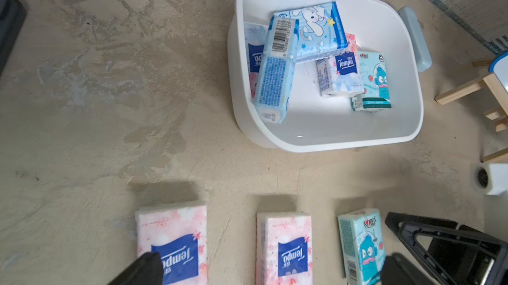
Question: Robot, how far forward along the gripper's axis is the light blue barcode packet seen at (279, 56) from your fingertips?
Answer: Around 5 inches.

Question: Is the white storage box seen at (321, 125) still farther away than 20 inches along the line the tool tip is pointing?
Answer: No.

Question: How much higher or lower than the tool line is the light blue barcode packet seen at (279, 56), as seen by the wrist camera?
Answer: 2 inches up.

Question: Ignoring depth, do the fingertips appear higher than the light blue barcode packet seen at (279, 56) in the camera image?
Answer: No.

